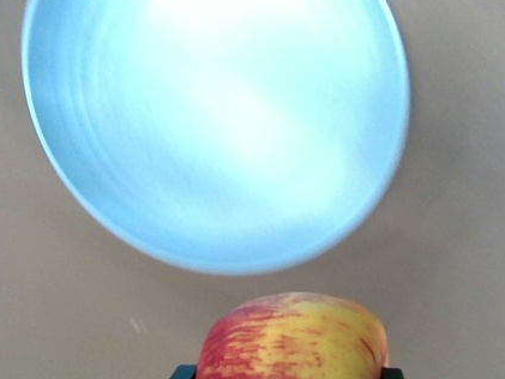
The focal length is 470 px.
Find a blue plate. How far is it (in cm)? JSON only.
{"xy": [216, 82], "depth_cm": 25.6}
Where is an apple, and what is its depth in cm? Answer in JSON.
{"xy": [292, 362], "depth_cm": 12.7}
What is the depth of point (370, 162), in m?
0.27
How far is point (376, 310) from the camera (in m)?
0.33
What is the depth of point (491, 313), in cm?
33.4
